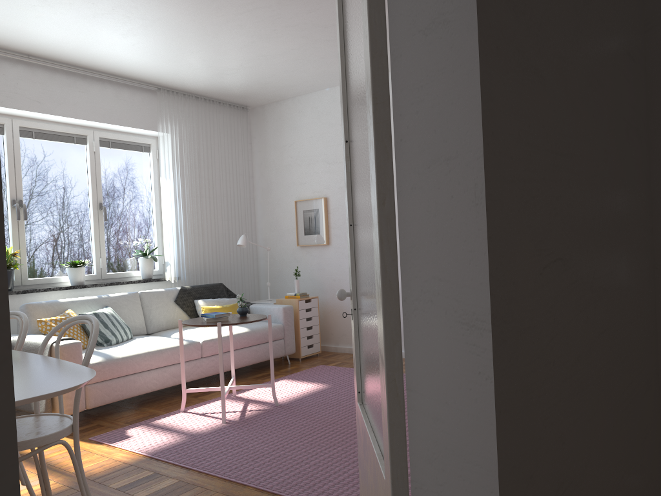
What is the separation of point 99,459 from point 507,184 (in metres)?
3.34

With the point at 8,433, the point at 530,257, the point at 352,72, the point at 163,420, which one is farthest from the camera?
the point at 163,420

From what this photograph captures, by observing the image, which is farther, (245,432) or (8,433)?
(245,432)

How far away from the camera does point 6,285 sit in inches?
8.0

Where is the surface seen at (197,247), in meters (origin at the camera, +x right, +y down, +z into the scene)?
(-1.44, -0.11, 6.19)

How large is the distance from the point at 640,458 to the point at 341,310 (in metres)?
5.12

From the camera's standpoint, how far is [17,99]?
4.79 metres

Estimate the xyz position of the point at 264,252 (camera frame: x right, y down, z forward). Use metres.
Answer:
(-0.80, -0.07, 6.95)

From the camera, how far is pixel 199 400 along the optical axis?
15.0 feet

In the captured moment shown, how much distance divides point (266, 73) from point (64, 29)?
191cm

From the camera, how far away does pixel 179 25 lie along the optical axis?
14.3ft

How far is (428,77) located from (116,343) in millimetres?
4495

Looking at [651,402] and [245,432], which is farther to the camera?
[245,432]

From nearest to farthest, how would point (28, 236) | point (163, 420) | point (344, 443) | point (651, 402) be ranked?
point (651, 402) < point (344, 443) < point (163, 420) < point (28, 236)

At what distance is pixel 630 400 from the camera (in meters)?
1.14

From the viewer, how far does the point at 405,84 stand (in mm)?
612

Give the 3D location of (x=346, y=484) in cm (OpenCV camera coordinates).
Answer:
(8, 109, 277)

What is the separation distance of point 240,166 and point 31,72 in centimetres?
243

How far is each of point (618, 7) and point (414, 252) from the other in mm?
892

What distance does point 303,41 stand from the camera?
483 centimetres

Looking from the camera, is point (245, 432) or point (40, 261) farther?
point (40, 261)

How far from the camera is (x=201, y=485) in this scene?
287 cm

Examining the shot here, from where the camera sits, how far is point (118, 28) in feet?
14.3
